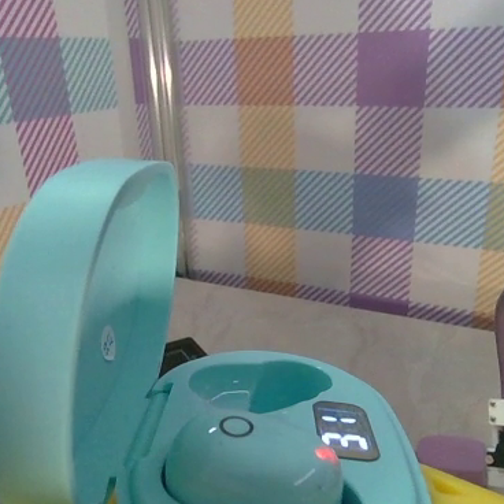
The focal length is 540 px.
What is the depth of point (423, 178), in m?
0.700
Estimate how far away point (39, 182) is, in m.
0.644
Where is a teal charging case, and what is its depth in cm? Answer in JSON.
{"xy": [81, 265], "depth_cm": 5.1}
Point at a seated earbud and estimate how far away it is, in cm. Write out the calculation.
Pixel: (255, 470)
Edge pixels: (174, 440), (340, 501)
Size in pixels = sqrt((340 - 174)^2 + (501 - 440)^2) = 177 px
Physical size: about 2.1 cm
Depth = focal length * physical size / size in pixels = 540 * 2.1 / 177 = 6.4 cm
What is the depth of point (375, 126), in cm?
70.2
